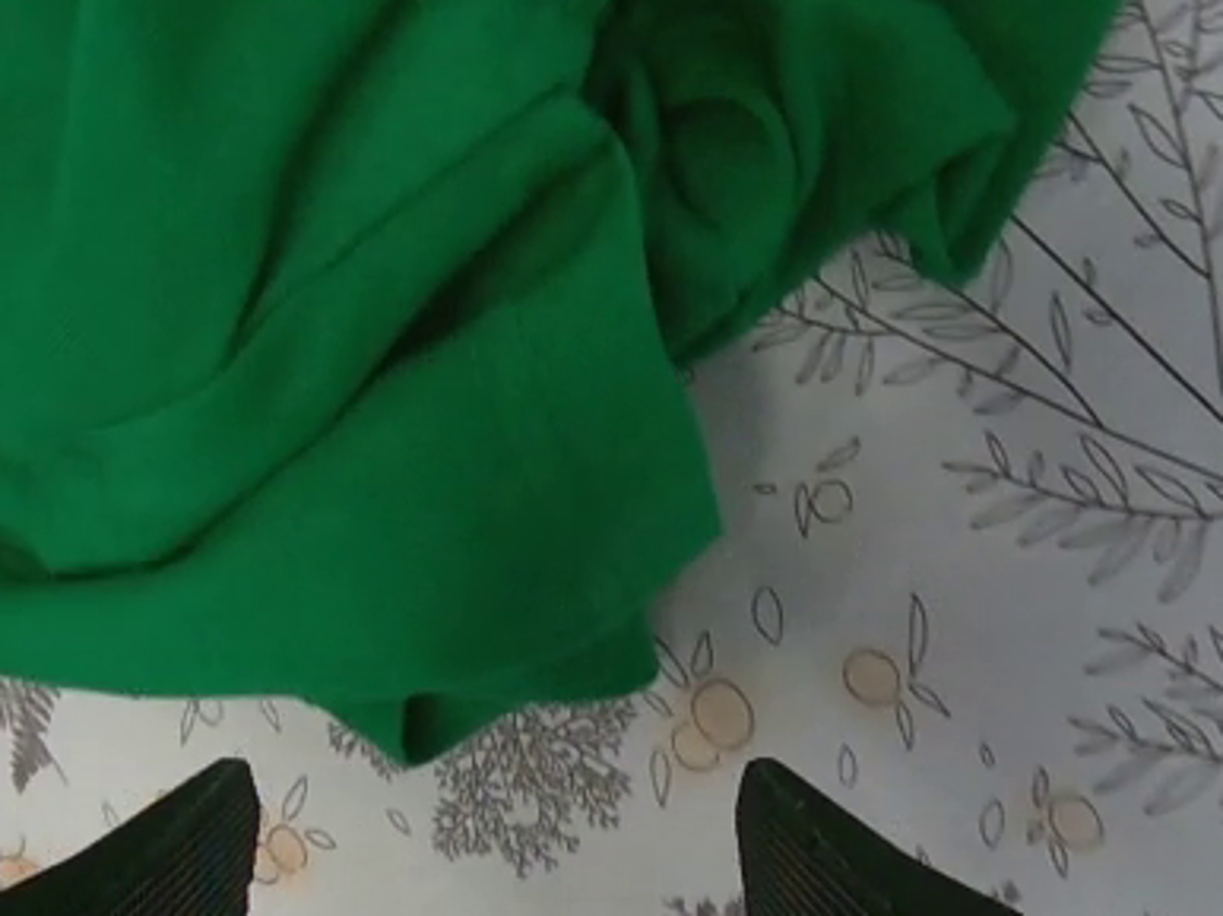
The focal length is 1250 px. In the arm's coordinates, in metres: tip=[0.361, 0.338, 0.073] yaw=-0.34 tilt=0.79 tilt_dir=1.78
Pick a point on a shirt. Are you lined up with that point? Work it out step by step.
Shirt: pixel (251, 261)
Where the gripper would land if lowered vertically: (635, 696)
Error right in the image ≈ -0.024 m
Error up in the image ≈ 0.061 m
Image right, in the arm's axes = (cos(yaw), sin(yaw)) = (cos(-0.34), sin(-0.34)) = (0.943, -0.333)
Image up, in the arm's axes = (-sin(yaw), cos(yaw)) = (0.333, 0.943)
Move = error right × image right + error up × image up = -0.024 × (0.943, -0.333) + 0.061 × (0.333, 0.943) = (-0.002, 0.066) m
Target = tip + move = (0.361, 0.338) + (-0.002, 0.066) = (0.359, 0.404) m
Length of the move = √((-0.002)² + 0.066²) = 0.066 m
Lined up (within 0.02 m)? 0.066 ≥ 0.02, so no
